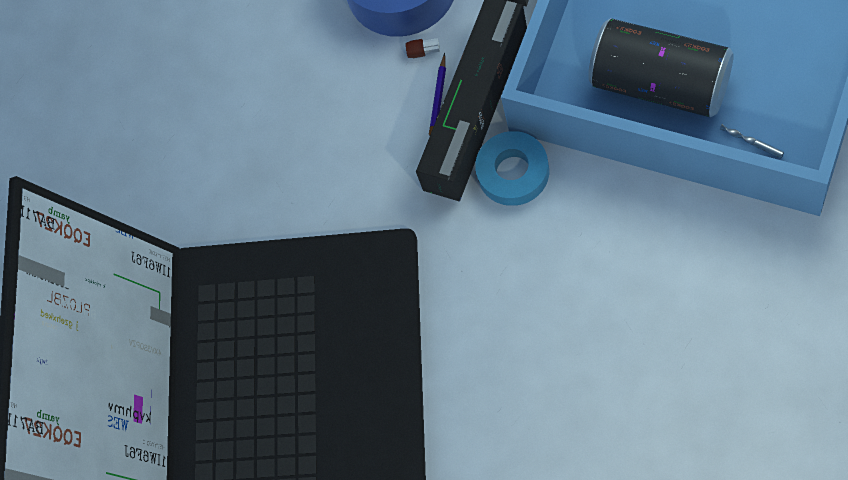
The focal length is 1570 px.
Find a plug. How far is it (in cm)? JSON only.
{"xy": [421, 47], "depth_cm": 153.3}
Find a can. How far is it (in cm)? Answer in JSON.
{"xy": [660, 67], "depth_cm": 142.9}
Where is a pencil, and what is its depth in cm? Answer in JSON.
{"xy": [438, 93], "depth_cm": 151.8}
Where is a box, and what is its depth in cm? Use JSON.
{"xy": [472, 99], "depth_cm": 146.5}
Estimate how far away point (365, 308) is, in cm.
144.5
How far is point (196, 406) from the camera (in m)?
1.434
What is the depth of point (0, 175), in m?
1.566
